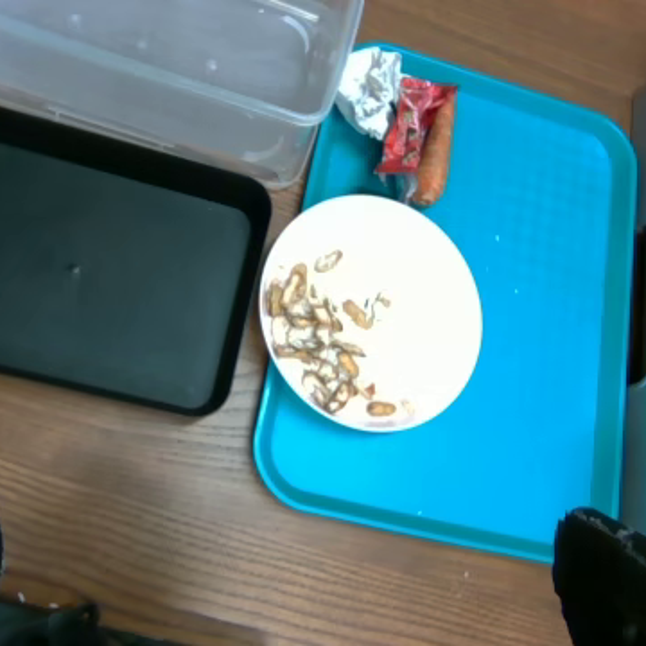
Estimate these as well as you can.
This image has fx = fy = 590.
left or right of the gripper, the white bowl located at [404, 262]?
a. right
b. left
a.

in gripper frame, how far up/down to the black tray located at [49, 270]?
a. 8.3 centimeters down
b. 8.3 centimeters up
a.

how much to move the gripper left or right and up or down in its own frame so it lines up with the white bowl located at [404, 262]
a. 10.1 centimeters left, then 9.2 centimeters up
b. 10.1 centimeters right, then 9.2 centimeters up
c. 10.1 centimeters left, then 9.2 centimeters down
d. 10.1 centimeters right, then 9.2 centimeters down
d.

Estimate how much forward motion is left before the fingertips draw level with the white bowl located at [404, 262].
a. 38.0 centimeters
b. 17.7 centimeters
a.

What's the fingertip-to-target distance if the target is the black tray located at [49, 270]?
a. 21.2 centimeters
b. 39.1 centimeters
b.

